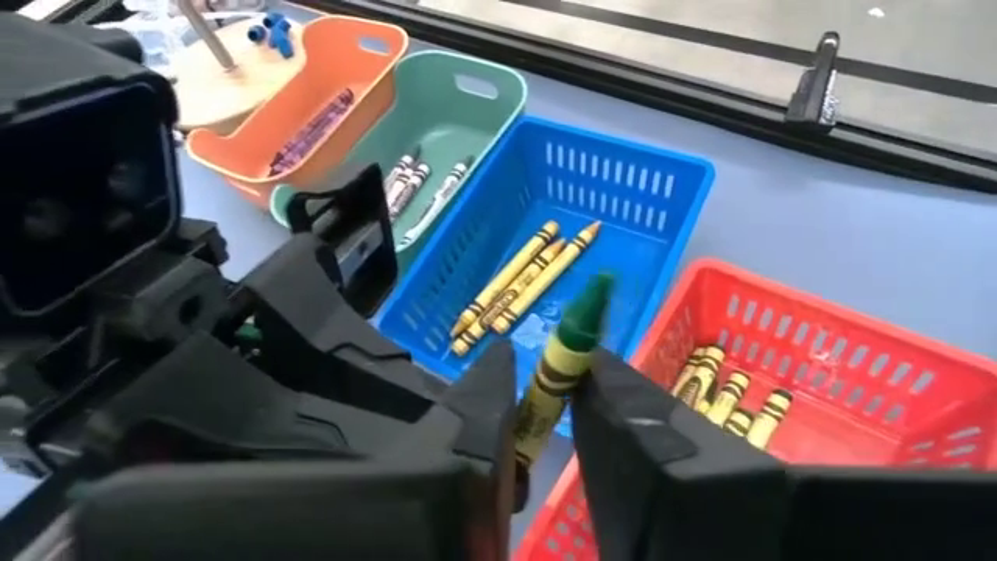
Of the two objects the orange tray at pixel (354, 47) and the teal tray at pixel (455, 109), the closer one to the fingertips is the teal tray.
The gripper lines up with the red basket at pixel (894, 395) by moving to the right.
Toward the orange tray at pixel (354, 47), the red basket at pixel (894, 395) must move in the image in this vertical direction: up.
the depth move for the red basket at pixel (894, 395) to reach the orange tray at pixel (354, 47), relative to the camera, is farther
